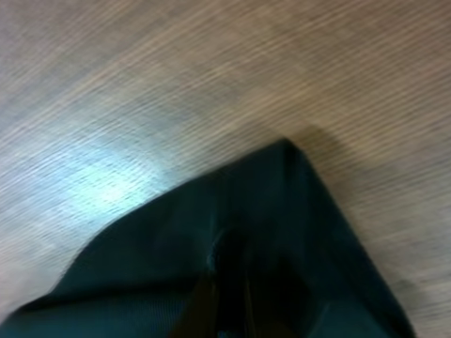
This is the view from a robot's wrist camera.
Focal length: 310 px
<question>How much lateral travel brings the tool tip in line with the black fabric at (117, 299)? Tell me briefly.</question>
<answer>Maybe 6.5 cm to the left.</answer>
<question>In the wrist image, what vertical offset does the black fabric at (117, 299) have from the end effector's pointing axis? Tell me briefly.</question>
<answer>Approximately 6.3 cm down.</answer>
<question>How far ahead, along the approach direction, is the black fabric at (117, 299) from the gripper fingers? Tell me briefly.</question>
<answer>4.8 cm more.</answer>
